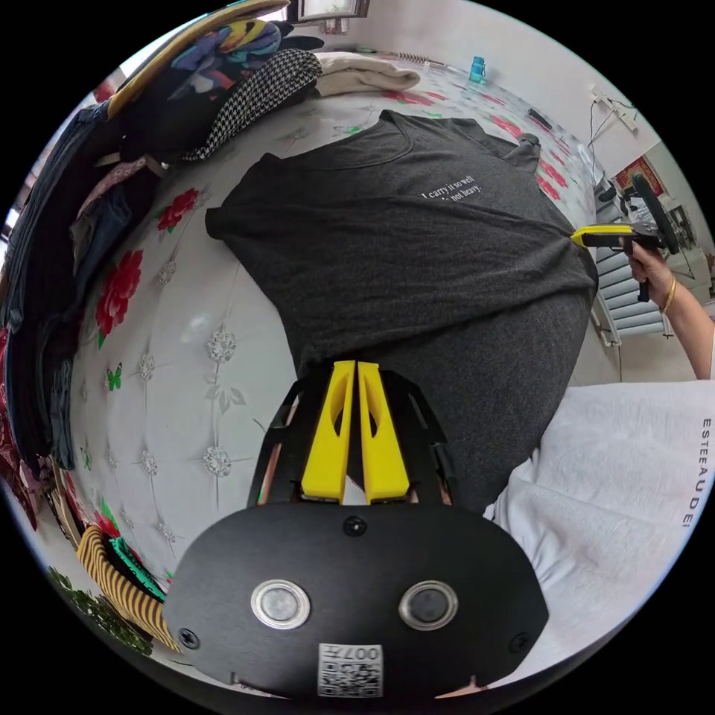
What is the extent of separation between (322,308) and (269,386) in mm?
98

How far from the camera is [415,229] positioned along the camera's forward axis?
0.742 feet

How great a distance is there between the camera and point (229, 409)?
0.20 m

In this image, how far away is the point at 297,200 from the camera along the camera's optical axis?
0.22m

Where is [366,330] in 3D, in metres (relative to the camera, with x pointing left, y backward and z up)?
(-0.006, -0.211, 0.033)

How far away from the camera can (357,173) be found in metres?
0.23

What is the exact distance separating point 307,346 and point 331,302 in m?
0.05

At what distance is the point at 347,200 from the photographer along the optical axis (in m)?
0.22

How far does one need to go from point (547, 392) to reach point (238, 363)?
0.39m

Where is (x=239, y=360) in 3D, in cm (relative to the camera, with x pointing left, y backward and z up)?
(13.3, -20.8, 0.2)

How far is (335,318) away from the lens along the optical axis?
20.7 cm

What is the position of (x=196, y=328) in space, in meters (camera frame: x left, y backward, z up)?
(0.200, -0.206, 0.041)

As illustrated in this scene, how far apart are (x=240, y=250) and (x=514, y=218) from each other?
41.6 centimetres

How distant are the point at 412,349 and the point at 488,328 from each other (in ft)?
0.34

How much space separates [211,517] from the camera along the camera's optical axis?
189 millimetres

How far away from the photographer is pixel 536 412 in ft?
0.70

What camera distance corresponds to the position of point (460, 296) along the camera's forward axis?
224 mm

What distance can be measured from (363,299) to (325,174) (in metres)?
0.21
